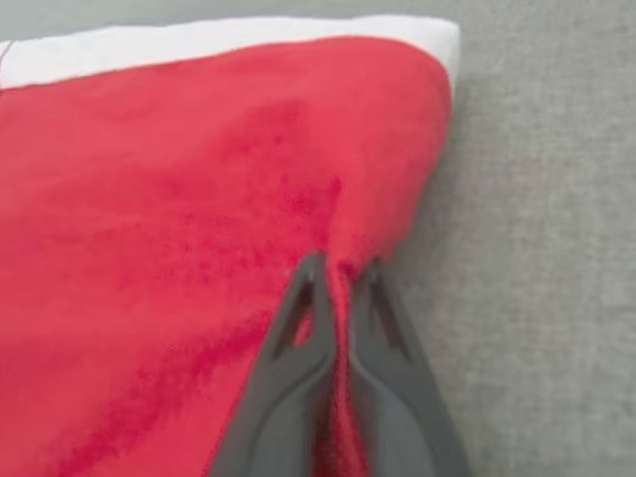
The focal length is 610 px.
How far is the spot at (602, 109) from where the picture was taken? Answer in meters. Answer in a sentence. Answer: The spot at (602, 109) has a depth from the camera of 0.14m.
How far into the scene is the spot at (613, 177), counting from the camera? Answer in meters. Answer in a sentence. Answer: The estimated depth of the spot at (613, 177) from the camera is 0.12m.
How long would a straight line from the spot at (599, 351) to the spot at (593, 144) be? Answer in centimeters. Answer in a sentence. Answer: Measured point to point, the spot at (599, 351) and the spot at (593, 144) are 5cm apart.
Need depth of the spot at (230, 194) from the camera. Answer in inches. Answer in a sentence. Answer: Relative to the camera, the spot at (230, 194) sits at a depth of 5in.
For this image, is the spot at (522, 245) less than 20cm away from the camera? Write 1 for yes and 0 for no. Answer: 1
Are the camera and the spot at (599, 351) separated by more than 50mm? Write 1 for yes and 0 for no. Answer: 1
